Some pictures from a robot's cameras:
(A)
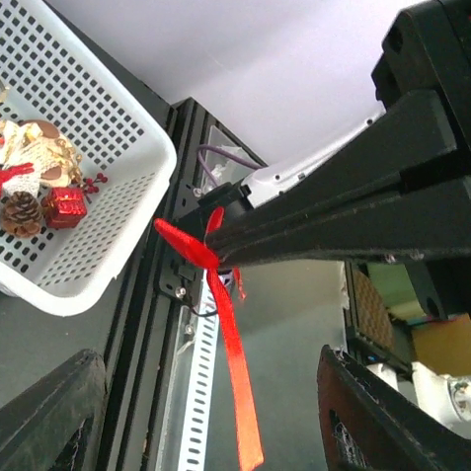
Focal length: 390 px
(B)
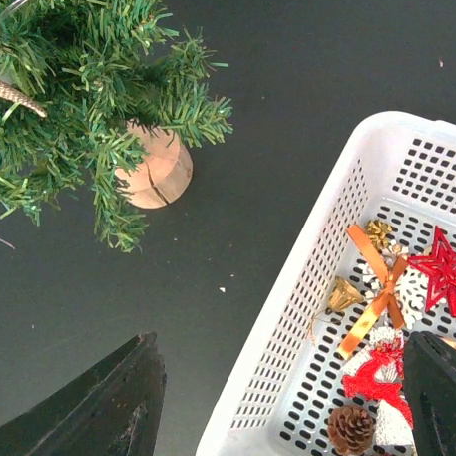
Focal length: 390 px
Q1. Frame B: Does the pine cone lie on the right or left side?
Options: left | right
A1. right

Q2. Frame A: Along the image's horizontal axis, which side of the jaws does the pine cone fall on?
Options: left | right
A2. left

